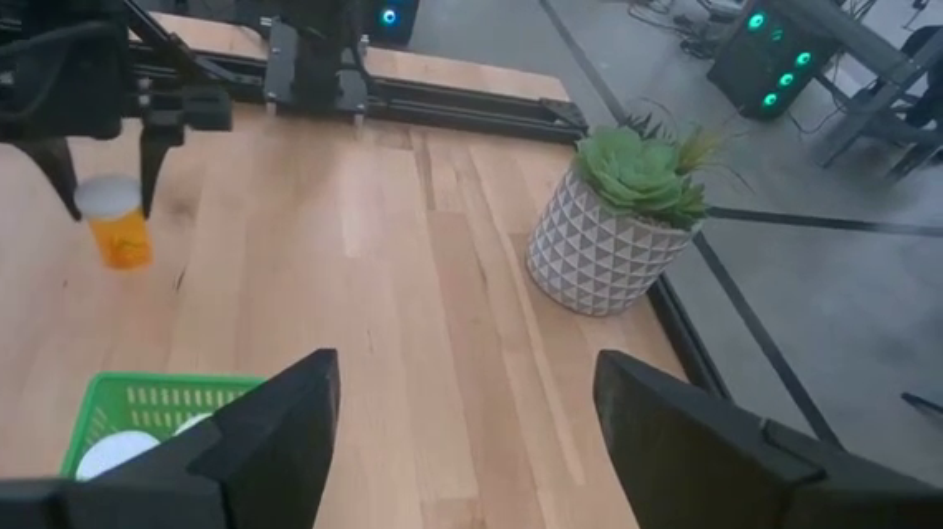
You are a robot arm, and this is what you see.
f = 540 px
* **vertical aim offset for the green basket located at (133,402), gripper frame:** down: 133mm
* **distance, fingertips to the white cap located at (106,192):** 380mm
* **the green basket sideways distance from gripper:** left: 196mm
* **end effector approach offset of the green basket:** 210mm
